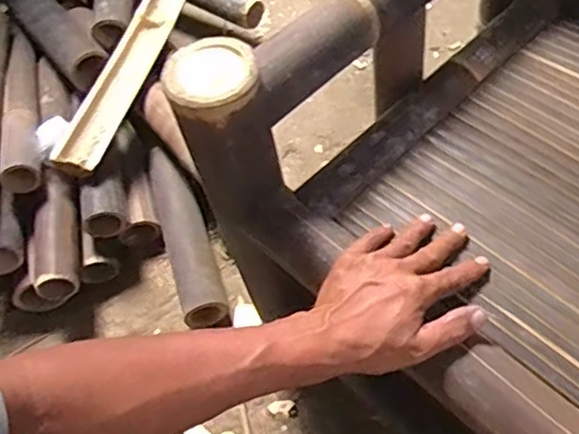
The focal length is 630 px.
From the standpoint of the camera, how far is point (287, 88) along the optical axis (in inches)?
22.15

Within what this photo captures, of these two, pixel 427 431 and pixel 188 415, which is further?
pixel 427 431

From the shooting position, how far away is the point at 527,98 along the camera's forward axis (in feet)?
2.182

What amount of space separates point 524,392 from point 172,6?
0.896m

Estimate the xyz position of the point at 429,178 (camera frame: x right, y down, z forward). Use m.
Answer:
(0.142, -0.039, 0.625)

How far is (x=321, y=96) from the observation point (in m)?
1.162

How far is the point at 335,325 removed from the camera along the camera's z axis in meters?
0.504

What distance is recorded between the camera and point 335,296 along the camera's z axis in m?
0.522

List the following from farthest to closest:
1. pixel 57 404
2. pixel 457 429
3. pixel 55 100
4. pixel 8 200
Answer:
pixel 55 100
pixel 8 200
pixel 457 429
pixel 57 404

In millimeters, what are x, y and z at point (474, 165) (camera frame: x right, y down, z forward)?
(190, -53, 631)

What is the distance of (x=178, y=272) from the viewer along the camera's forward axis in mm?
916

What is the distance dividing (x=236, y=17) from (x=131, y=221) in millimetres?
478

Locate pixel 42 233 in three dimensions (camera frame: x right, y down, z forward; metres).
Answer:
(-0.355, 0.023, 0.937)

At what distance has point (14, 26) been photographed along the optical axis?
111.2cm

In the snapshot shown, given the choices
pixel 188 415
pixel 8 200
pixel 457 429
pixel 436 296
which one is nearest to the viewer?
pixel 188 415

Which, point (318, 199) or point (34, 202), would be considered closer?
point (318, 199)

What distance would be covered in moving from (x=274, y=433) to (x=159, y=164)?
17.87 inches

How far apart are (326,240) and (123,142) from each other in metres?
0.586

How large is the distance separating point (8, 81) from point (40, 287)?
1.205 ft

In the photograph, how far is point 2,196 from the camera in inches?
36.74

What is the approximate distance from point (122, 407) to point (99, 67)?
72.7cm

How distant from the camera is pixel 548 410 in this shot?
1.549ft

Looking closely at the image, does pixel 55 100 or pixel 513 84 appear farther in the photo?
pixel 55 100
